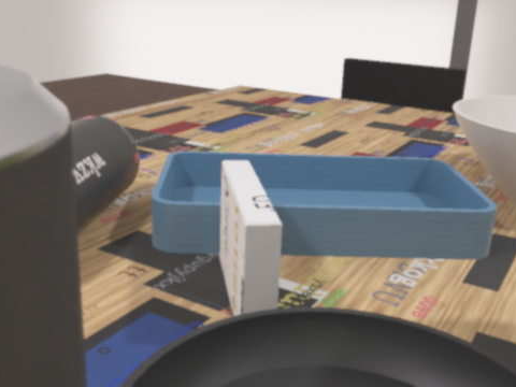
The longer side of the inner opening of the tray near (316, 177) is 176 millimeters.
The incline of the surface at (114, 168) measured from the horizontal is 75 deg.
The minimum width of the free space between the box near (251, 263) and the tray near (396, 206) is 5 millimeters.
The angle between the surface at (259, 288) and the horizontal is 90 deg.
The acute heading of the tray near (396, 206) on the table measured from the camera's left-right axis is 2 deg.
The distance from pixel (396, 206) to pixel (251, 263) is 186 millimeters.
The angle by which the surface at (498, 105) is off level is 63 deg.
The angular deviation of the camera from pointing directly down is 71 deg.
